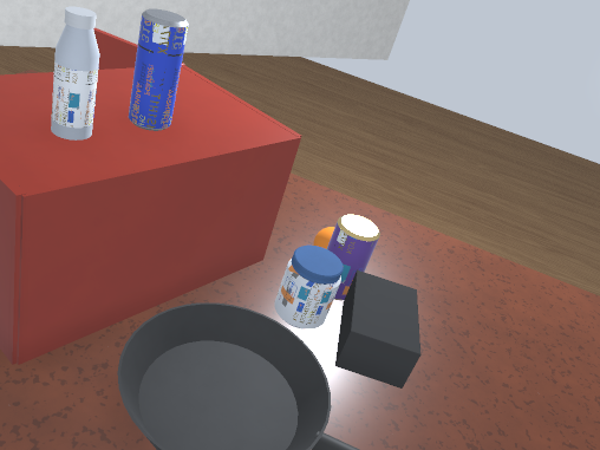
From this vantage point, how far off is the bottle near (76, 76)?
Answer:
0.565m.
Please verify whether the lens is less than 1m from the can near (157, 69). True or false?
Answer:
True.
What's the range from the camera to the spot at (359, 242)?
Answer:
0.811m.
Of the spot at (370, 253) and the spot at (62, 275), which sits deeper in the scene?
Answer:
The spot at (370, 253).
